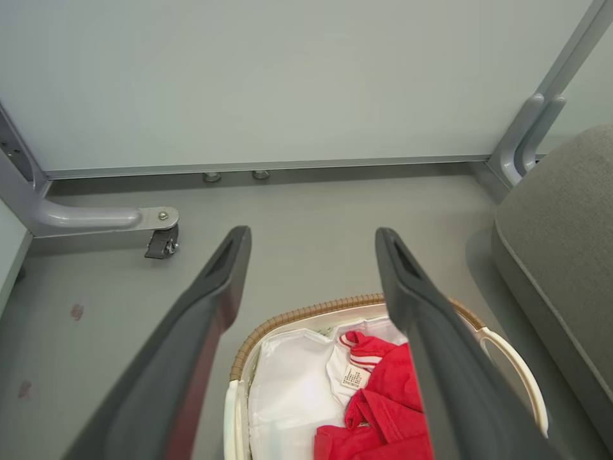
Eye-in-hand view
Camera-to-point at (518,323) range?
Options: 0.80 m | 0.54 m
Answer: 0.54 m
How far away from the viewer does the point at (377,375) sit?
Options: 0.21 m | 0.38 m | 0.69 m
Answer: 0.38 m
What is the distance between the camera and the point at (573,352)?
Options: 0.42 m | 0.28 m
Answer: 0.42 m
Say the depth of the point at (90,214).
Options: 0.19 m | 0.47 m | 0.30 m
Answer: 0.47 m
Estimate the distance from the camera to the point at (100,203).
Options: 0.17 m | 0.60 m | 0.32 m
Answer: 0.60 m
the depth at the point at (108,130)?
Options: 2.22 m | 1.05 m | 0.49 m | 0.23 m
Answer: 0.49 m
